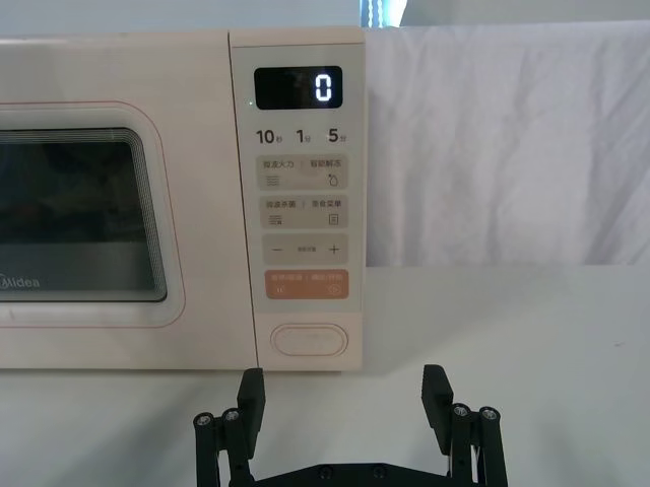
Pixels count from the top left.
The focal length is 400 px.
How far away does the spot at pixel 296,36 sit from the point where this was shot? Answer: Looks like 0.229 meters.
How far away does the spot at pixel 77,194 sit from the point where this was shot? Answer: Looks like 0.269 meters.
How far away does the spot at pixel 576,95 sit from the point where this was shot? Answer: Looks like 0.521 meters.
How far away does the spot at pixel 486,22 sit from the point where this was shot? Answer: Looks like 0.694 meters.
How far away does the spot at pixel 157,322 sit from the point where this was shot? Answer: Looks like 0.296 meters.
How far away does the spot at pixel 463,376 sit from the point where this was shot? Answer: Looks like 0.319 meters.
